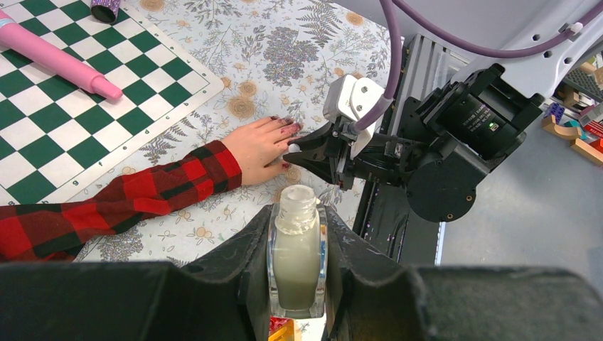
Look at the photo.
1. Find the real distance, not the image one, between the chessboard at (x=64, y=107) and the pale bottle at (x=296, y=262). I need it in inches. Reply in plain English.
The distance separating the chessboard at (x=64, y=107) and the pale bottle at (x=296, y=262) is roughly 18.8 in.
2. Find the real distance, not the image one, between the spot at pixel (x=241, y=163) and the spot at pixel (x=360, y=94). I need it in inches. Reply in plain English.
The distance separating the spot at pixel (x=241, y=163) and the spot at pixel (x=360, y=94) is roughly 8.0 in.
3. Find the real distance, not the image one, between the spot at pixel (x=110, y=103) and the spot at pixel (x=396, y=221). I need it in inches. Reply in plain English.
The distance separating the spot at pixel (x=110, y=103) and the spot at pixel (x=396, y=221) is roughly 18.4 in.
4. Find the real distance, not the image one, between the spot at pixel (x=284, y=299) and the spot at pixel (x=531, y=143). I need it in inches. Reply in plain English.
The distance separating the spot at pixel (x=284, y=299) and the spot at pixel (x=531, y=143) is roughly 29.5 in.
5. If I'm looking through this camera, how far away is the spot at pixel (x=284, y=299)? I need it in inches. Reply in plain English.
Measured from the camera, the spot at pixel (x=284, y=299) is 4.3 in away.
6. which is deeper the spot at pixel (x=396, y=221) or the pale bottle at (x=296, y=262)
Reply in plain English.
For the spot at pixel (x=396, y=221) versus the pale bottle at (x=296, y=262), the deeper object is the spot at pixel (x=396, y=221).
